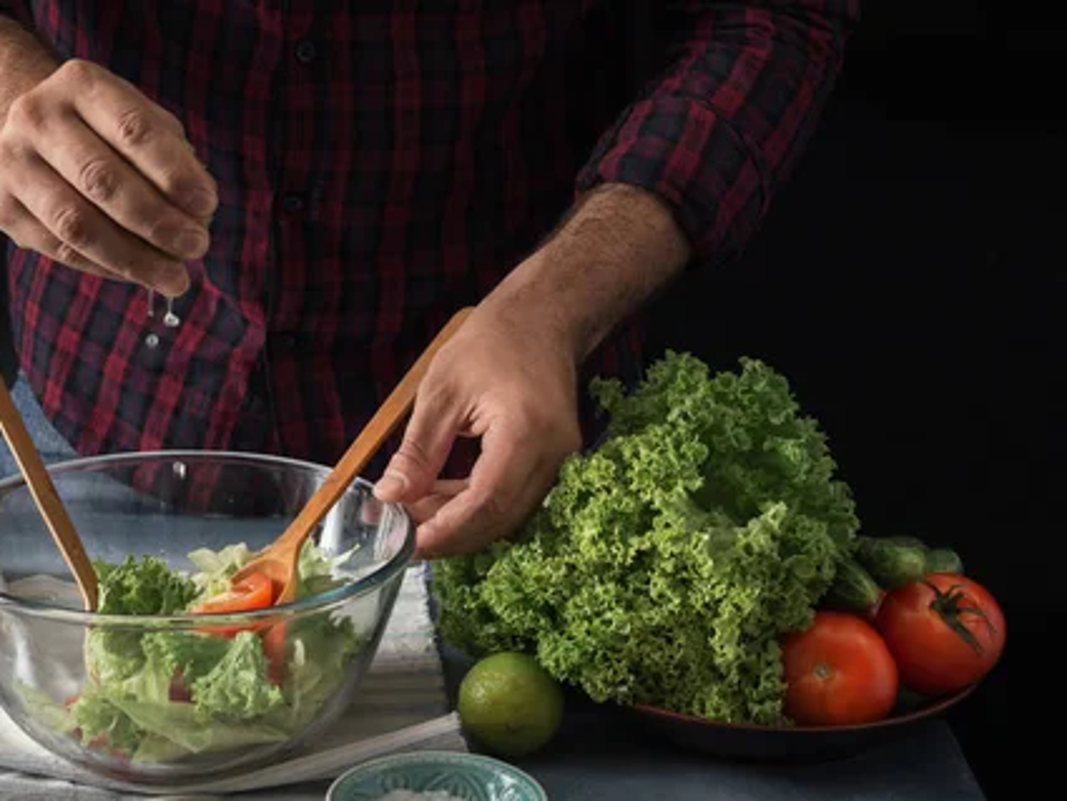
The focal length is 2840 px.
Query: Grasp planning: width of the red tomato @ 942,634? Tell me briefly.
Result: The red tomato @ 942,634 has a width of 0.07 m.
